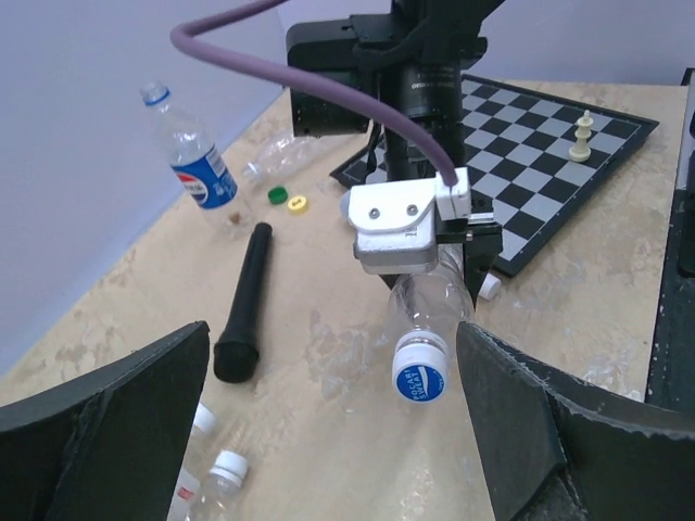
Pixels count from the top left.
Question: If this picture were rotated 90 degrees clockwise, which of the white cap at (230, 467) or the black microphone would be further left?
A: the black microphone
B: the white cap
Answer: B

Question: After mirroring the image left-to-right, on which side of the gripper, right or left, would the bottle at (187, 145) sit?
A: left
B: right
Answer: B

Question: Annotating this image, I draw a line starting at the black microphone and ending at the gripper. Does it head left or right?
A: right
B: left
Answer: A

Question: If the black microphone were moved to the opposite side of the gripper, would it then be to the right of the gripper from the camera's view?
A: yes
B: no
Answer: A

